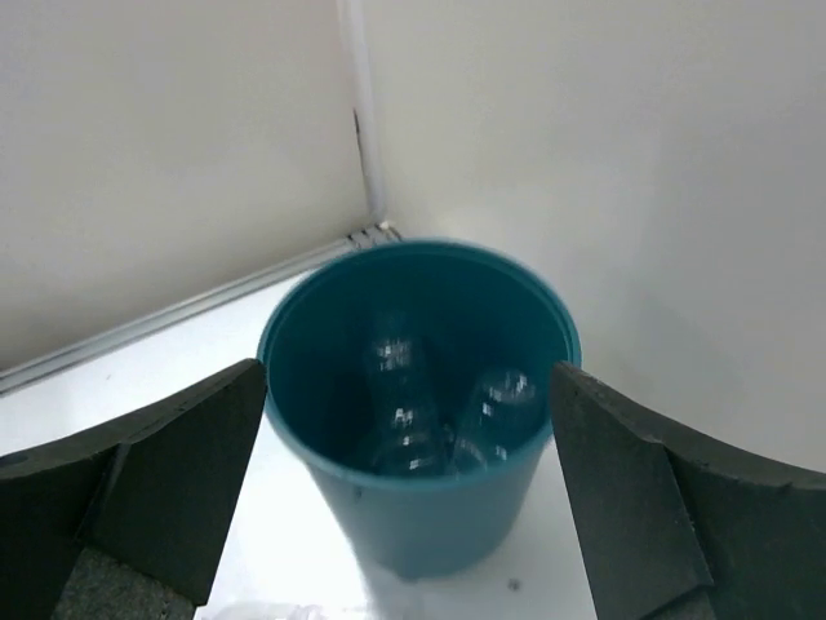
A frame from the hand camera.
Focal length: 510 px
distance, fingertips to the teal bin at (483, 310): 33.5cm.
